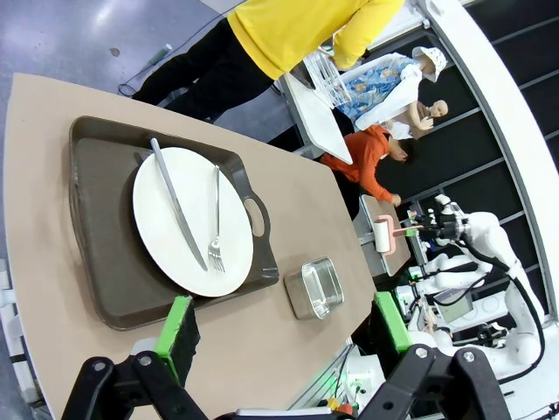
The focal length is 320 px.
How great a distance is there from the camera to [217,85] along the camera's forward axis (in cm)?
109.4

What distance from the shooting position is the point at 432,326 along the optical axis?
2.481m

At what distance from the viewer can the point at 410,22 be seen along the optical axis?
3.991 m

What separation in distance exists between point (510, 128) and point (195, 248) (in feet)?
15.353

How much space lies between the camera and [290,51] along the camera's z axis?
1015 mm

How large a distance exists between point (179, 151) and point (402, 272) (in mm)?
2380

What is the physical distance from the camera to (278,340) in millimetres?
583

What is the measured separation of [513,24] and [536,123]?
1.550 meters

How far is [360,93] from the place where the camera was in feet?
6.768

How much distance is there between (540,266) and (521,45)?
3.227 meters

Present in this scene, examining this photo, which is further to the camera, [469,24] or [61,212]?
[469,24]

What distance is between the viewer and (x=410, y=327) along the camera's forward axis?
6.601ft

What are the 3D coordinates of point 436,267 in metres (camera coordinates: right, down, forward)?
(1.448, 0.483, 2.652)

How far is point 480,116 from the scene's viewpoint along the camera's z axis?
382.5cm

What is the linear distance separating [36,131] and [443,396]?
0.468 meters

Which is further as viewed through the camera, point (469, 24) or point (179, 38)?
point (469, 24)

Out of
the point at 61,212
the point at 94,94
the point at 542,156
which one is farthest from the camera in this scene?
the point at 542,156

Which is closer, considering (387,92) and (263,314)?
(263,314)

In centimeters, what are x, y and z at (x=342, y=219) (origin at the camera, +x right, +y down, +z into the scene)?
(24.0, 1.7, 117.9)

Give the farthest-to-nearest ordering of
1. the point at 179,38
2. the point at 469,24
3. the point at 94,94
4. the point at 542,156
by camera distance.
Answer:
the point at 469,24 > the point at 542,156 > the point at 179,38 > the point at 94,94

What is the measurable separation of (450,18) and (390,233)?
4.651 meters

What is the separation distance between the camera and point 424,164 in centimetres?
441.4

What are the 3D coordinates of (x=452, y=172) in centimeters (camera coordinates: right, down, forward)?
(256.5, -61.7, 417.6)
